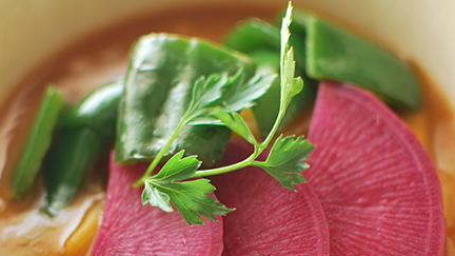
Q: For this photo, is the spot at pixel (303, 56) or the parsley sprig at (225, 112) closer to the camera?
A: the parsley sprig at (225, 112)
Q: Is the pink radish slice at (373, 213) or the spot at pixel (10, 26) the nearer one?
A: the pink radish slice at (373, 213)
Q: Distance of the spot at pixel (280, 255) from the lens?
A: 8.8 inches
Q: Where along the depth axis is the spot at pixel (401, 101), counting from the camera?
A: 10.4 inches
